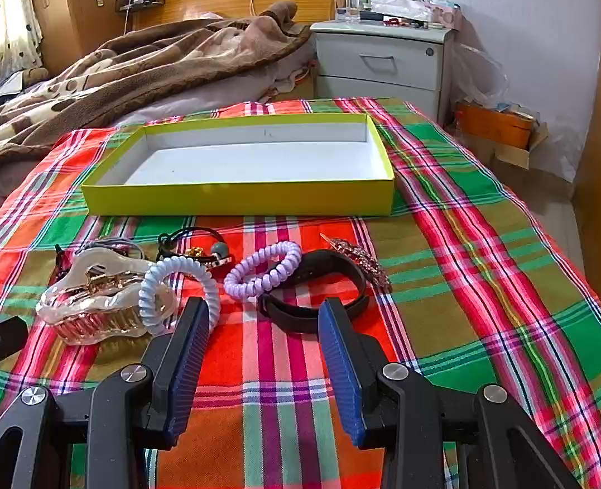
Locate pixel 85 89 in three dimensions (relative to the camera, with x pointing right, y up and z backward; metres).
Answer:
(-0.732, 0.531, -0.923)

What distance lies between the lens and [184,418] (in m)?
0.076

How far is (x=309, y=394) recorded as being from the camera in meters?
0.165

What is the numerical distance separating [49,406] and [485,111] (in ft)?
4.076

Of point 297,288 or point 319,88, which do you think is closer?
point 297,288

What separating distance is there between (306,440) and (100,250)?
16.2 centimetres

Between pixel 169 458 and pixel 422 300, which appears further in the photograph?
pixel 422 300

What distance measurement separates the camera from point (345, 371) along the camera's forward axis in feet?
0.275

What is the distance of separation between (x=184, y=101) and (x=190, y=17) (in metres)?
1.269

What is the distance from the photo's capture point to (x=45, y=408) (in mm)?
56

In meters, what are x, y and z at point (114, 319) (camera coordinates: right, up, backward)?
(-0.107, -0.046, -0.177)

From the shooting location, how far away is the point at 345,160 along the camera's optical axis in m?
0.345

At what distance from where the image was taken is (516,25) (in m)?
0.901

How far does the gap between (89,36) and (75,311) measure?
7.064ft

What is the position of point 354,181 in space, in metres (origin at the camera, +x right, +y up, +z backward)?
(0.041, 0.046, -0.254)

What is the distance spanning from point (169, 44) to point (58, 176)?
45.31 inches

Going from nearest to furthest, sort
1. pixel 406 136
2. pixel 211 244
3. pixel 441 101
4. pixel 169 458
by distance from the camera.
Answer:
pixel 169 458 < pixel 211 244 < pixel 406 136 < pixel 441 101

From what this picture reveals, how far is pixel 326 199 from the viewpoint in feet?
0.870

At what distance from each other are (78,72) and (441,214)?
1456mm

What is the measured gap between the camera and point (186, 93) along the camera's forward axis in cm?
67.7

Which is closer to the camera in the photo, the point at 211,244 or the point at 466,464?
the point at 466,464

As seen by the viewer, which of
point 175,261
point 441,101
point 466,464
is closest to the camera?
point 466,464

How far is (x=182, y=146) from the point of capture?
15.54 inches
